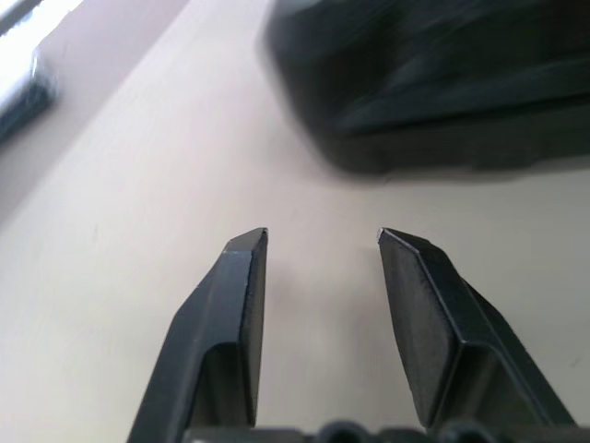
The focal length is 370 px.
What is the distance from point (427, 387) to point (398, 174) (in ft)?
0.239

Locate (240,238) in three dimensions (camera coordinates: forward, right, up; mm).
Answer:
(87, -13, -4)

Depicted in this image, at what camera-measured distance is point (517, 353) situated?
0.198 ft

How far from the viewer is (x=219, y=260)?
74mm

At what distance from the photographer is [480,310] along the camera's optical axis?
0.065 metres

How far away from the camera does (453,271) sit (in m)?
0.072

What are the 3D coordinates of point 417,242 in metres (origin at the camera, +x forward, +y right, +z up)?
(0.084, 0.028, -0.004)

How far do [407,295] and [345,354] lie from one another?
1.9 cm

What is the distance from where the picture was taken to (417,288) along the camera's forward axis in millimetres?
74

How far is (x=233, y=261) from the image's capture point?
73mm

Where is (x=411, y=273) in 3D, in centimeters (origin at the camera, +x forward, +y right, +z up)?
(7.7, 2.5, -1.1)

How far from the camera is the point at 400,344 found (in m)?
0.077

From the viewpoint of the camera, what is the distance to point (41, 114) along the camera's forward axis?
33.0 cm

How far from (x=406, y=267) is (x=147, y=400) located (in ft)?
0.188

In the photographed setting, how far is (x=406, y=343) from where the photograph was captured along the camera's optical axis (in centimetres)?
7.8

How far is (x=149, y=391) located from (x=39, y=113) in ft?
1.203

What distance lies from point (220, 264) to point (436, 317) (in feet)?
0.137

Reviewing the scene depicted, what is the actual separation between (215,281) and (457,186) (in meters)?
0.080
